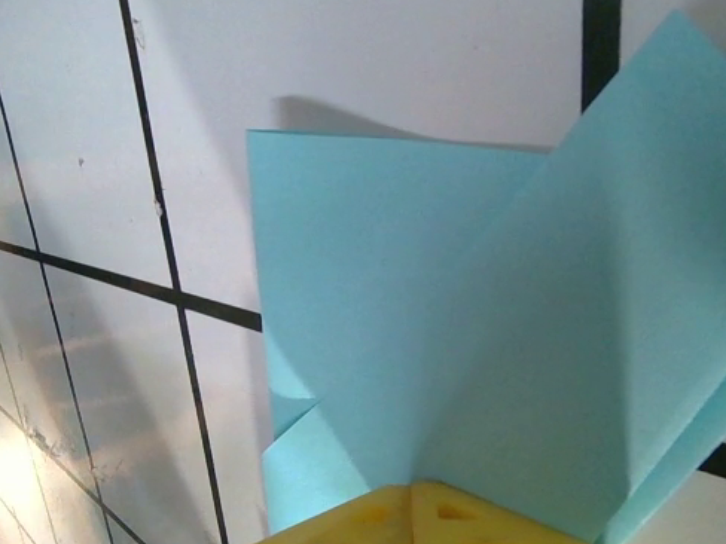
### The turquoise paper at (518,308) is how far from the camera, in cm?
6.9 cm from the camera.

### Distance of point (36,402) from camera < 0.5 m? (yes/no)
Yes

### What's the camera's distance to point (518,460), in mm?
It's 73 mm away.

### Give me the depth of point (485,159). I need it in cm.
Roughly 6.9 cm from the viewpoint.

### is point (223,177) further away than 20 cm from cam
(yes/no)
No

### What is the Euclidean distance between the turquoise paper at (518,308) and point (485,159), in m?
Close to 0.018 m.

